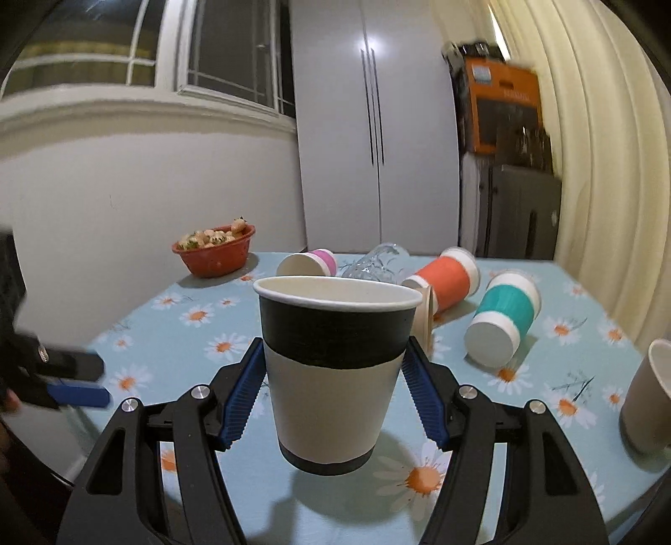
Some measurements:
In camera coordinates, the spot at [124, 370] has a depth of 8.8 inches.
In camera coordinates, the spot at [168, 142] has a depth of 24.8 inches.
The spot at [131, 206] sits 21.6 inches from the camera.
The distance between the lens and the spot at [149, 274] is 25.2 inches.
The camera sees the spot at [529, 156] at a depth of 31.0 inches.
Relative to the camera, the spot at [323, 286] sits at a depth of 5.8 inches.
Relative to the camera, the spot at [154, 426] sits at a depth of 2.3 inches.
